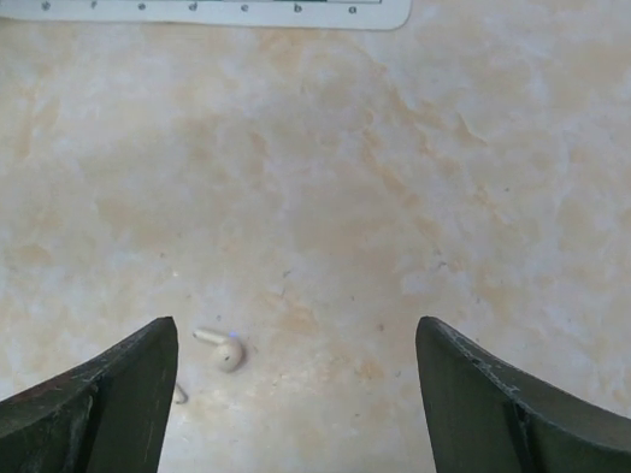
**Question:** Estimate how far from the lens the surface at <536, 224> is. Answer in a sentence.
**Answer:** From where the picture was taken, the surface at <536, 224> is about 30.1 centimetres away.

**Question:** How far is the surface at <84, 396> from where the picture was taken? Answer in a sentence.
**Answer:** From the lens, the surface at <84, 396> is about 8.7 centimetres away.

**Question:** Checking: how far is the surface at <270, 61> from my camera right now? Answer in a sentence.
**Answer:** The estimated depth of the surface at <270, 61> from the camera is 35.2 centimetres.

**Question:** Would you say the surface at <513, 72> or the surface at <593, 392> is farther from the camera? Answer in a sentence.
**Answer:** As for the surface at <513, 72> and the surface at <593, 392>, the farther away is the surface at <513, 72>.

